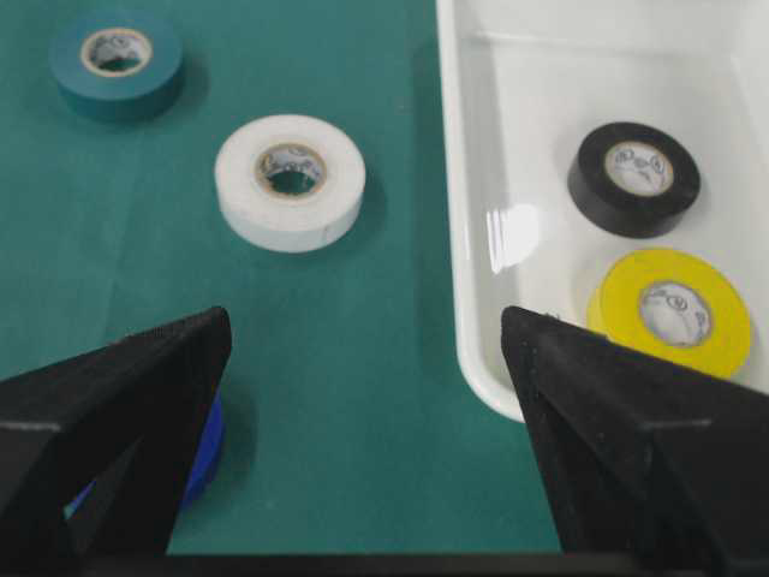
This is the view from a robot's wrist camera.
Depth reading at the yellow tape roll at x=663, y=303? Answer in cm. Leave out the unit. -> 38.2
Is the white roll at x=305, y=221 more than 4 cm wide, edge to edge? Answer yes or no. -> yes
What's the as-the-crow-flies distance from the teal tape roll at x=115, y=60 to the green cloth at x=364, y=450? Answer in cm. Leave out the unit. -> 26.4
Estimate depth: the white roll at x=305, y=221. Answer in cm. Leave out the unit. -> 38.0
